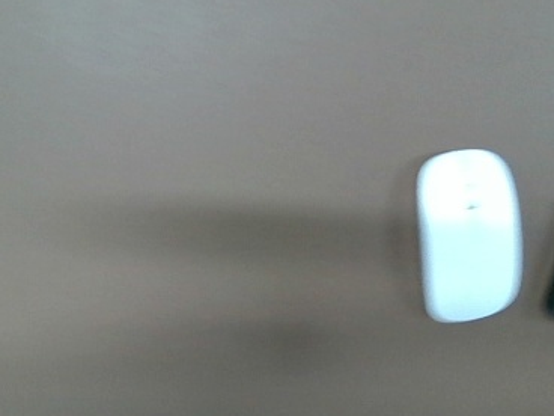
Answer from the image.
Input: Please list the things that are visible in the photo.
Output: A white computer mouse and part of a dark object at the right edge are visible.
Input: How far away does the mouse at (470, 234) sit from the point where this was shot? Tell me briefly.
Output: Looks like 14.3 in.
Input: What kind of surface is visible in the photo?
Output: A plain, greyish-brown flat surface
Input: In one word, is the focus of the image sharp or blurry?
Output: Blurry
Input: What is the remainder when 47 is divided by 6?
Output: The remainder when 47 is divided by 6 is 5.
